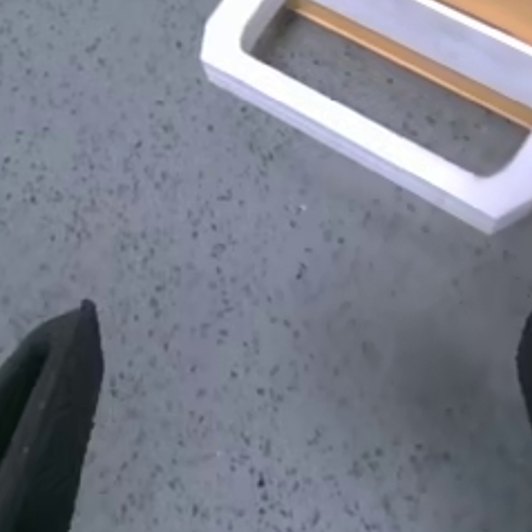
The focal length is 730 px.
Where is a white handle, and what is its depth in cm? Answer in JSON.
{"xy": [486, 200], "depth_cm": 25.2}
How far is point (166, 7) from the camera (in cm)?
34.0
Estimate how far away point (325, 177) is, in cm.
31.0
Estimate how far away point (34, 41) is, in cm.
34.9
